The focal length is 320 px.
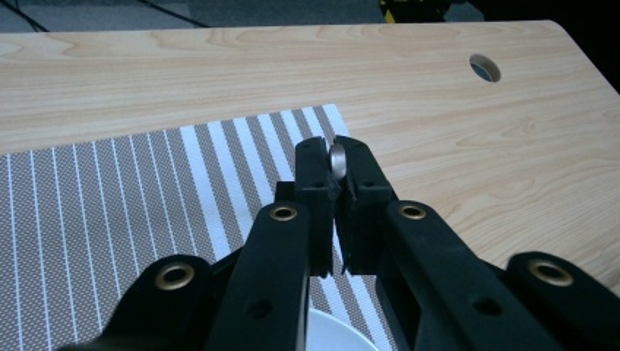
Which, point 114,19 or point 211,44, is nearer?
point 211,44

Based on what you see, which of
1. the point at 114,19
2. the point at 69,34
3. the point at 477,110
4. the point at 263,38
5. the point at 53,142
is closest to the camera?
the point at 53,142

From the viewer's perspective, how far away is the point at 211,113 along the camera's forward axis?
279 millimetres

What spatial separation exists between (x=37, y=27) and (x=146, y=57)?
1.128 meters

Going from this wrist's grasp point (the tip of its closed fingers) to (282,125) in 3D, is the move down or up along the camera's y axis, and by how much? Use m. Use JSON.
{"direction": "up", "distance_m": 0.042}

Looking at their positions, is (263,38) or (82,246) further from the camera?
(263,38)

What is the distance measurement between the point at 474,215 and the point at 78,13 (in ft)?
4.564

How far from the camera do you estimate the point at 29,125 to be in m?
0.232

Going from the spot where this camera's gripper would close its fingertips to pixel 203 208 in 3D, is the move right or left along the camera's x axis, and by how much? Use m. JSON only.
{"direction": "left", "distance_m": 0.086}

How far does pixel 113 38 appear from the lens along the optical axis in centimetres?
28.4

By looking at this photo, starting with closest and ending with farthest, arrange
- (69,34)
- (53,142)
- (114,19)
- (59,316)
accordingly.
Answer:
(59,316) < (53,142) < (69,34) < (114,19)

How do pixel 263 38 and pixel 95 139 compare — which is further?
pixel 263 38

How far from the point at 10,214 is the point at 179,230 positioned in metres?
0.104

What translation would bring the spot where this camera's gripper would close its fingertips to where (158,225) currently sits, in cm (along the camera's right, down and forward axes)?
(-11.4, 4.1, 12.0)

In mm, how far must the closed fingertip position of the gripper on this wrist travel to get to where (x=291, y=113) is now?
205

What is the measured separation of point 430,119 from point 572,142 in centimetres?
21.8

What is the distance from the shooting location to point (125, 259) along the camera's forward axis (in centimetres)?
21.3

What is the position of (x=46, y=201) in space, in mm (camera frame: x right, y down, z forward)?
(-180, 17, 214)

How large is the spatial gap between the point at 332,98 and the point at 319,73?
0.033 metres

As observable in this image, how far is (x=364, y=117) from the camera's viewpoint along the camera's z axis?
32.8 cm

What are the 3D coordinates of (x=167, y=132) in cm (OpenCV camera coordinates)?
(-11.8, -3.6, 26.0)

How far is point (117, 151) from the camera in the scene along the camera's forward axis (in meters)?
0.242

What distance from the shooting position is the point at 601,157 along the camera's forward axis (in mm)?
417

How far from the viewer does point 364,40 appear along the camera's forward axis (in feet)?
1.259

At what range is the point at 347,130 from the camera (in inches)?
12.37

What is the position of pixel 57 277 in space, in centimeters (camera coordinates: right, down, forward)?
(-15.9, 6.4, 19.8)

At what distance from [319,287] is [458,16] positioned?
166.1 centimetres
